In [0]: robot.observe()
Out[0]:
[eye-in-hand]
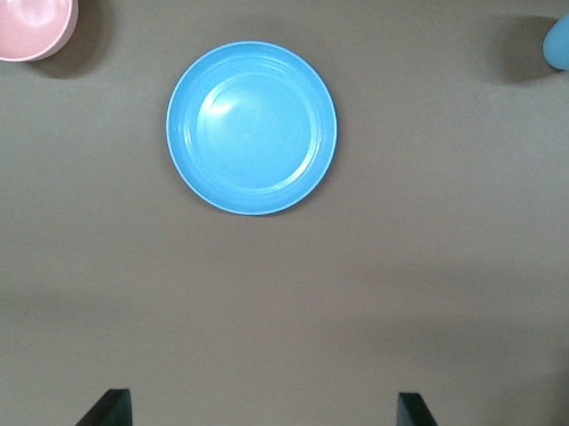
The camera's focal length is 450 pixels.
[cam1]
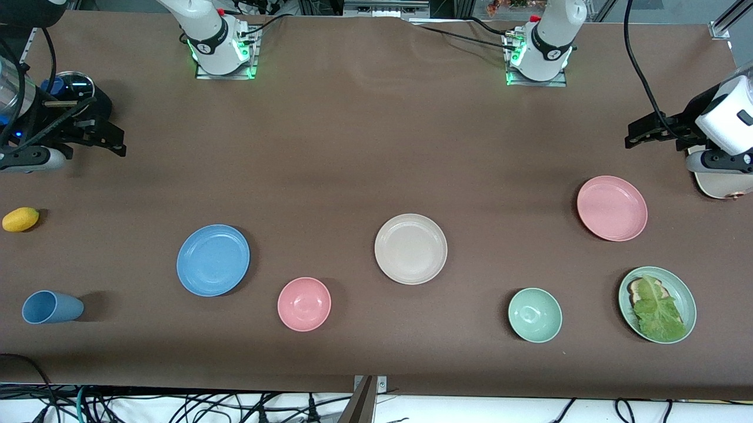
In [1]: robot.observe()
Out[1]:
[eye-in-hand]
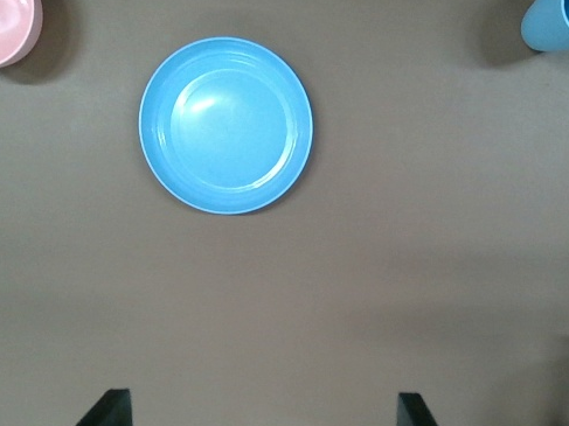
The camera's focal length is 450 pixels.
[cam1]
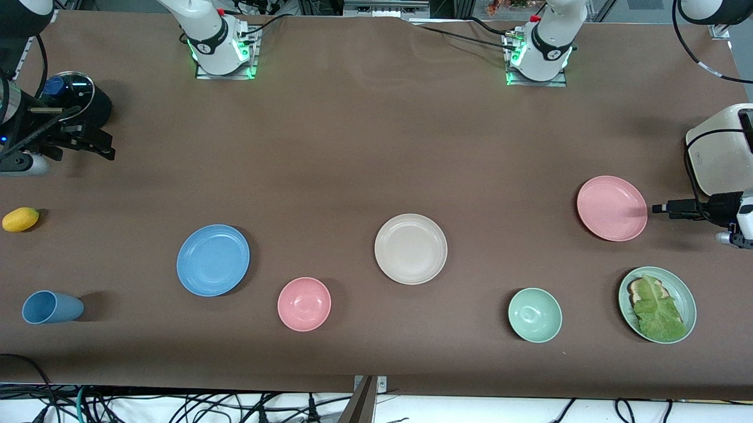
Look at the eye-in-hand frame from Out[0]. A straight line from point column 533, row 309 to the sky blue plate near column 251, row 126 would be 43 cm long.
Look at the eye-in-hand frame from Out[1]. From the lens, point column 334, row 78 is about 54 cm away.
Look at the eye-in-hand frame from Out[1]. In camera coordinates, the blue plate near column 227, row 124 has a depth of 54 cm.
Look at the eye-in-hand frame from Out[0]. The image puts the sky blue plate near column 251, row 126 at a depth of 55 cm.
